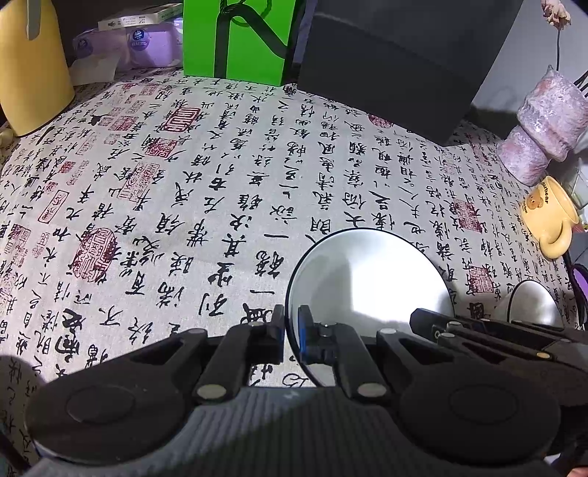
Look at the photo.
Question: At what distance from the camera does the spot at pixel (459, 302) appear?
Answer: About 0.235 meters

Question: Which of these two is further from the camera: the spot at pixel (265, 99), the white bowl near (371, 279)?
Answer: The spot at pixel (265, 99)

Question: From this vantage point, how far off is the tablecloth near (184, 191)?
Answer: About 0.252 meters

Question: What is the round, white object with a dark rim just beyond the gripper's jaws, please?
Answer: A bowl.

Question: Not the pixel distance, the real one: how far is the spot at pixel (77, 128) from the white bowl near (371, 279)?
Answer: About 0.432 meters

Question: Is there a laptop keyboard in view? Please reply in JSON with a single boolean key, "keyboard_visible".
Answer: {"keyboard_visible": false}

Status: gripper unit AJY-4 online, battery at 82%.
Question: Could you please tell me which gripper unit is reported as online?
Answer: The gripper unit reported as online is AJY-4.

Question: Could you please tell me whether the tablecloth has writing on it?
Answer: Yes, it does.

